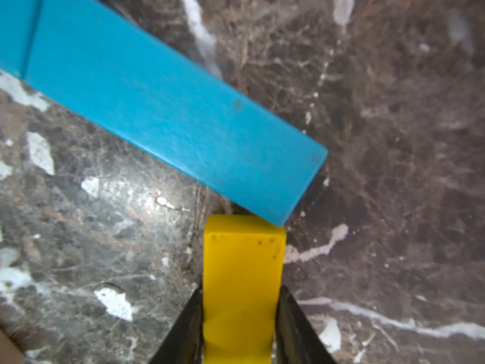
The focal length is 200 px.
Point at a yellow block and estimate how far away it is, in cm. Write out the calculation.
Location: (243, 241)
Opposite edges: (202, 289), (278, 291)
Apparent size = sqrt((278 - 202)^2 + (291 - 289)^2) = 76 px
True size ≈ 3.0 cm
Distance from the camera = focal length * true size / apparent size = 200 * 3.0 / 76 = 7.9 cm
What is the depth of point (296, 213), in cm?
8.6
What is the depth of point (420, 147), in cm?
8.0
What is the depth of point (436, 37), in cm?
7.0
